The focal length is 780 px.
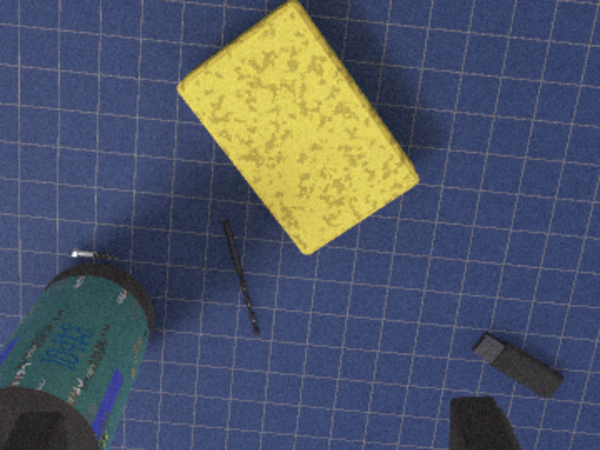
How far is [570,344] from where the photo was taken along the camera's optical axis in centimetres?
40.6

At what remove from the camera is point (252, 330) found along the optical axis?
404 mm

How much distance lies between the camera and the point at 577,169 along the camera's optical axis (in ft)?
1.219

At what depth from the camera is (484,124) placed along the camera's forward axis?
1.193 ft

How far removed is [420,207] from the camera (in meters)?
0.379

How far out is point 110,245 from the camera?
387 mm

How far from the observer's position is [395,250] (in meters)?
0.387

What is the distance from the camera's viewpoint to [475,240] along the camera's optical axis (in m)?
0.385

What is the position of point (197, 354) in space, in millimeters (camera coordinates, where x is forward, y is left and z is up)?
(409, 53, -67)
